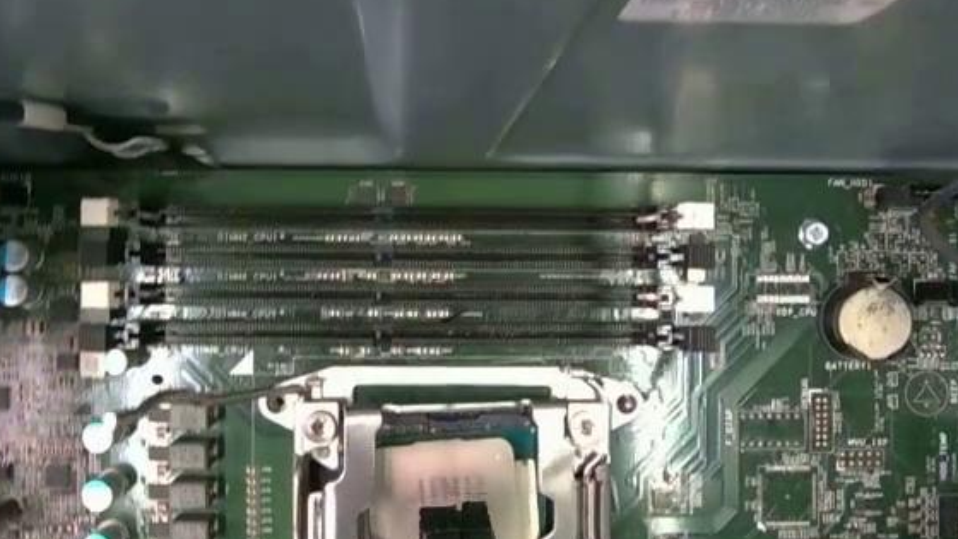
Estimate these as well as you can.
I need the width of the coin battery. The width across the coin battery works out to 2.3 cm.
what depth is the cpu cover at The distance between the lens and the cpu cover is 17.8 cm.
the depth at the coin battery? The distance between the lens and the coin battery is 17.9 cm.
